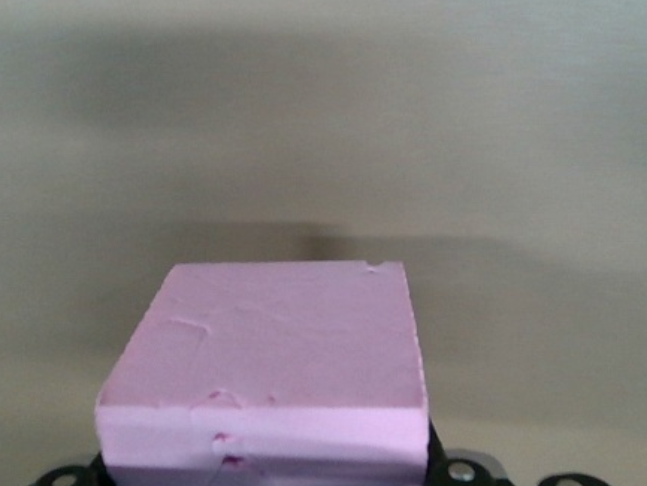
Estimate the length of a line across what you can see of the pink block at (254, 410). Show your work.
Physical size ≈ 6.2 cm
Endpoints: (96, 410), (428, 410)
Apparent size = 428 - 96 = 332 px
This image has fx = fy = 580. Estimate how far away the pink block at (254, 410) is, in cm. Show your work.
Distance = focal length × physical size / apparent size = 580 × 6.2 / 332 = 10.8 cm
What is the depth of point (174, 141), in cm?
19.9
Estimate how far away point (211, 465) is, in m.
0.11
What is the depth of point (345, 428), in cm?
10.6
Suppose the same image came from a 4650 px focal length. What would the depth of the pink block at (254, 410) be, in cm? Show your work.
Distance = focal length × physical size / apparent size = 4650 × 6.2 / 332 = 86.8 cm
